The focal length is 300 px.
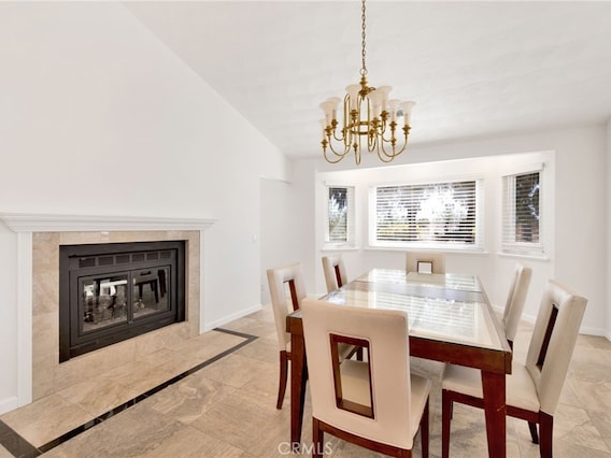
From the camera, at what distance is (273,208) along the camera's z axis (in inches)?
213

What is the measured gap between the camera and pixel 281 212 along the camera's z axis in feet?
17.7

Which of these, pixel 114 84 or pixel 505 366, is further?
pixel 114 84

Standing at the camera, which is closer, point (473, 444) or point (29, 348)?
point (473, 444)

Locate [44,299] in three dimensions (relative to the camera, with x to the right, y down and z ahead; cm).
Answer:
(-199, 54, 229)

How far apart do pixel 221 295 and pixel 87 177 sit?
199 centimetres

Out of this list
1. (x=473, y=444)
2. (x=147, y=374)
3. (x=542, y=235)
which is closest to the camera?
(x=473, y=444)

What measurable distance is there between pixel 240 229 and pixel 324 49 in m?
2.44

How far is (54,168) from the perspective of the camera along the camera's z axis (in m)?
2.36

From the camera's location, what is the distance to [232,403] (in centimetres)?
217

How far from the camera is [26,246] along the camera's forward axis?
219cm

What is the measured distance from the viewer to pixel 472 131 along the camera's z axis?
374 centimetres

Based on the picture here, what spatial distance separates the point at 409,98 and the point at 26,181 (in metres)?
3.54

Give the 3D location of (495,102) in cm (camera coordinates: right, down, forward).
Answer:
(202, -135, 315)

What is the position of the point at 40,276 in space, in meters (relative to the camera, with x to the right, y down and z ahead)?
(-2.00, 0.36, 2.27)

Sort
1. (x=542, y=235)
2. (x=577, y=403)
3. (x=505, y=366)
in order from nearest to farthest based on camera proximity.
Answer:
(x=505, y=366)
(x=577, y=403)
(x=542, y=235)

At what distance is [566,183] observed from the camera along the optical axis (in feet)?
11.3

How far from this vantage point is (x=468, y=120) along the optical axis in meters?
3.53

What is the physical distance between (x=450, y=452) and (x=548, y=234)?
317 cm

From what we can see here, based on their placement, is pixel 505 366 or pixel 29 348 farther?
pixel 29 348

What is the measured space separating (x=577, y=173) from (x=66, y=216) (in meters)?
5.14

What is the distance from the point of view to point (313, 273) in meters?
5.12

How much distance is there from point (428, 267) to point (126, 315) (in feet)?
12.7
